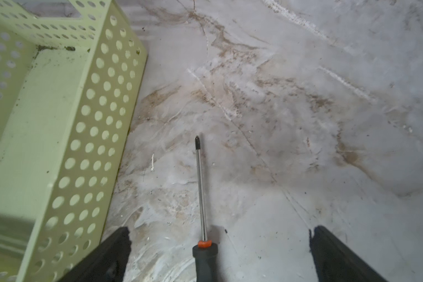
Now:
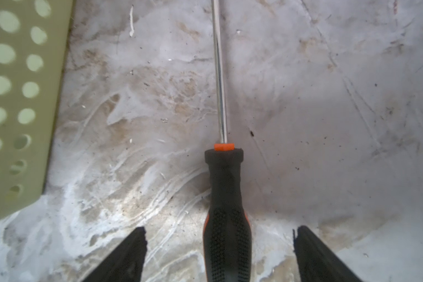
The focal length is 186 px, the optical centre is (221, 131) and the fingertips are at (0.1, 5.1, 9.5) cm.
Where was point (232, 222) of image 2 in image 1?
out of view
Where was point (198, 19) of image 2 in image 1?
[190, 158]
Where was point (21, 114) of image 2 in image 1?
[89, 228]
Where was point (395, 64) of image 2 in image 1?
[316, 178]
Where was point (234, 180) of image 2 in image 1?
[212, 269]
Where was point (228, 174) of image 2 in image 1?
[207, 264]
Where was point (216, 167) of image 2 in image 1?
[199, 259]
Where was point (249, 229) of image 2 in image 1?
out of view
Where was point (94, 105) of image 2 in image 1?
[128, 214]
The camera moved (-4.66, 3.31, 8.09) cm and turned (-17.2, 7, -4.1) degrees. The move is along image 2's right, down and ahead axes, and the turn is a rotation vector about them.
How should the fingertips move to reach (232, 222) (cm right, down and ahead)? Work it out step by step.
In image 1: out of view, so can't triangulate
Depth ≈ 10.8 cm
Right of the camera ≈ 0.7 cm
Down from the camera ≈ 5.0 cm
Offset = (right, down, depth) − fingertips = (0.7, 5.0, 10.8) − (0.1, 5.1, 9.5) = (0.6, -0.1, 1.3) cm
Would closing now pinch that exact spot? maybe
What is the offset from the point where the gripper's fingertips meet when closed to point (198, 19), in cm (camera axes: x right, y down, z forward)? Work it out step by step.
In image 1: (190, 158)
Lens distortion: small, but non-square pixels can throw off triangulation
Depth ≈ 12.7 cm
Right of the camera ≈ -1.6 cm
Down from the camera ≈ -7.1 cm
Offset = (right, down, depth) − fingertips = (-1.6, -7.1, 12.7) − (0.1, 5.1, 9.5) = (-1.7, -12.2, 3.2) cm
Would closing now pinch that exact spot? no
